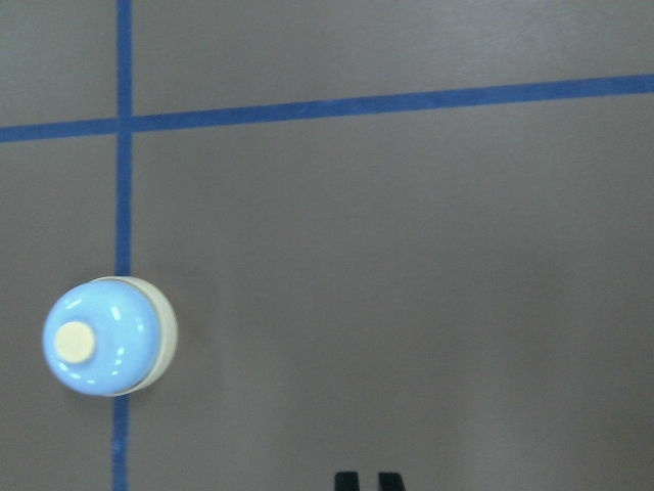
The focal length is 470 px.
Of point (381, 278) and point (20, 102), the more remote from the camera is point (20, 102).
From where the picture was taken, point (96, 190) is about 0.29 m away.
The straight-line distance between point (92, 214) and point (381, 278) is 0.18 m.
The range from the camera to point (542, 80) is 0.25 m.
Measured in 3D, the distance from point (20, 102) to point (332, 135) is 0.20 m.
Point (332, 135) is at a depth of 0.27 m.
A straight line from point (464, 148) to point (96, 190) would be 0.22 m long.
